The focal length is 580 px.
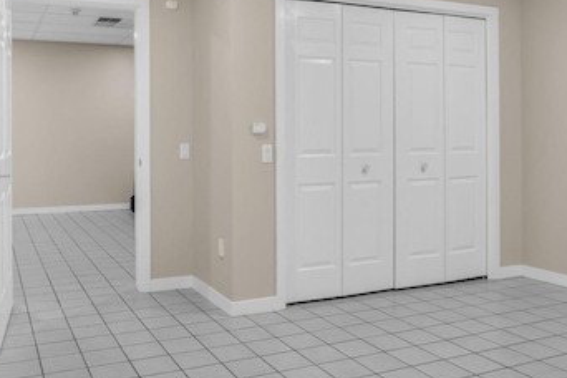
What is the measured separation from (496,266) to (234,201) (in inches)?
101

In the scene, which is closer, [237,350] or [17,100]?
[237,350]

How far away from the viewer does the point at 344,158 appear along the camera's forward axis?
14.9 ft

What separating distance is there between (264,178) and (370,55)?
132 cm

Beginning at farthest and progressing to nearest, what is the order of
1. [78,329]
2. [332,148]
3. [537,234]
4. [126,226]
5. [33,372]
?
[126,226], [537,234], [332,148], [78,329], [33,372]

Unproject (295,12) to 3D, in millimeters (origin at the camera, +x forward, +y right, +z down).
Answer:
(4252, 88, -1312)

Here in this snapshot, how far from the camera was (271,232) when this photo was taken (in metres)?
4.26

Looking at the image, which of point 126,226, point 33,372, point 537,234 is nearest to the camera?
point 33,372

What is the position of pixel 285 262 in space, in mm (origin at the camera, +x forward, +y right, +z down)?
(4342, 9, 532)

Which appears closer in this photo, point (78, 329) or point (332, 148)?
point (78, 329)

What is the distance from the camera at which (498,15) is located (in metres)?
5.12

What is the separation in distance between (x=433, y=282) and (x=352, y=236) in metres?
0.93

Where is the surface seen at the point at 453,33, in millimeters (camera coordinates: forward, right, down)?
(4974, 1431, -1322)

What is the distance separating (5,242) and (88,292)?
3.56 feet

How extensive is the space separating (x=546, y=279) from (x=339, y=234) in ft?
6.50

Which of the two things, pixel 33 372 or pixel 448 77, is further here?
pixel 448 77

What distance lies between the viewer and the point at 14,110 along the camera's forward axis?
8.54 meters

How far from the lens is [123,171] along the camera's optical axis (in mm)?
9336

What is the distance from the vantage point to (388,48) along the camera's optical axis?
4658mm

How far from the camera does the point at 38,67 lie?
8.66 meters

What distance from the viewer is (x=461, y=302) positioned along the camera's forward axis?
15.0 feet

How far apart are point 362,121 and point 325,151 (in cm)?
40

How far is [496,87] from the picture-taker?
16.9 feet
